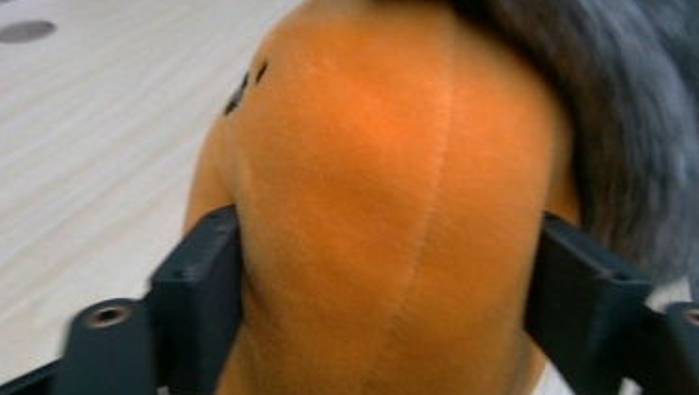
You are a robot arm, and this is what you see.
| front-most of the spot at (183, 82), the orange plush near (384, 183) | orange plush near (384, 183) |
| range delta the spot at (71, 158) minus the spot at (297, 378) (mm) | 164 |
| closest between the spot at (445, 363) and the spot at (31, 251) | spot at (445, 363) |
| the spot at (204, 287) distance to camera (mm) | 64 |
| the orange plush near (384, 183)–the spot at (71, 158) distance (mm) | 243 |
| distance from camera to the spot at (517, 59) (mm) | 78 |
